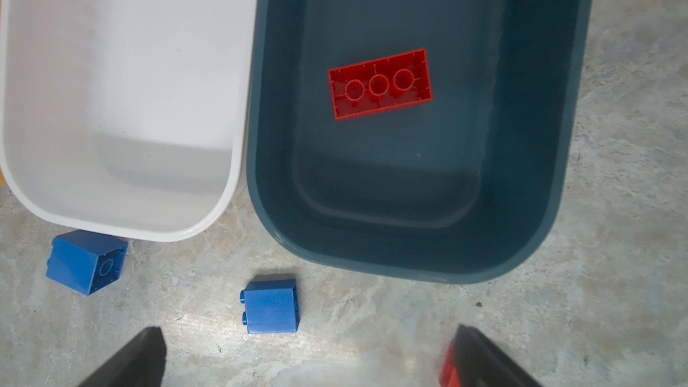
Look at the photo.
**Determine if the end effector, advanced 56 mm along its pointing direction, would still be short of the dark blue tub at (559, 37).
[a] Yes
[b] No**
[a]

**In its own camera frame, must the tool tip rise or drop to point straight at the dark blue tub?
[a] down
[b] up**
[b]

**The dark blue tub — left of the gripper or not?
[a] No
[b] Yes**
[a]

